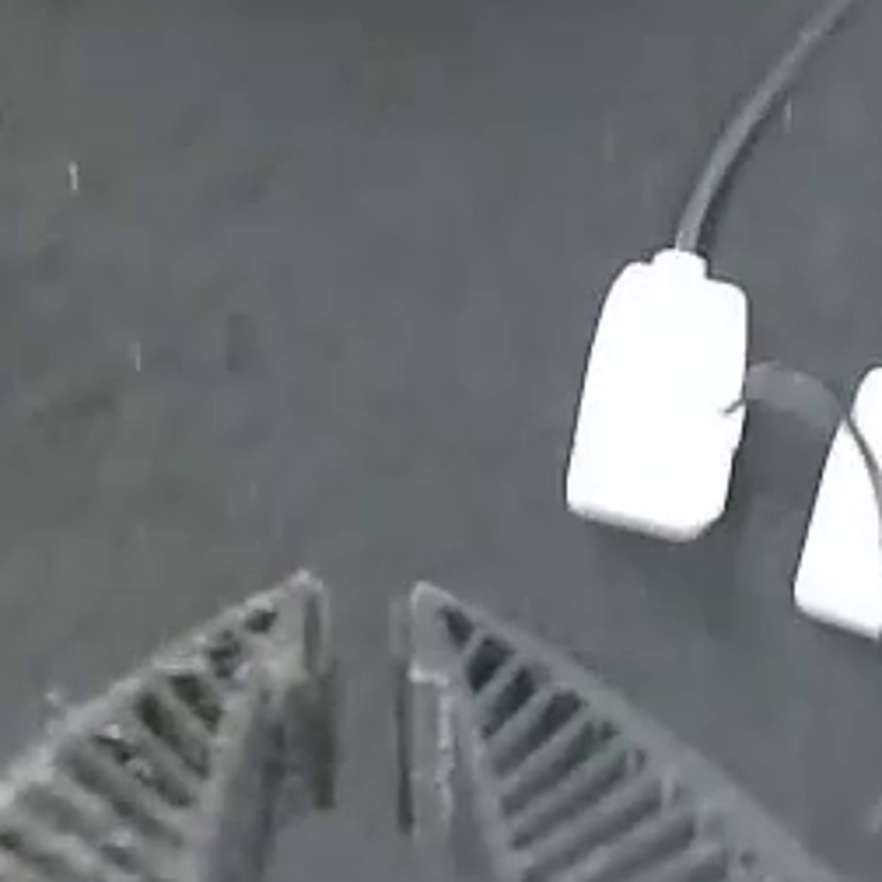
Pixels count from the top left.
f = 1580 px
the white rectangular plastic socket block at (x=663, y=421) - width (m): 0.032
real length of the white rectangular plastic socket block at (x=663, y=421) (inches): 2.4
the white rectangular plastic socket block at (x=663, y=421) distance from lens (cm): 31.9
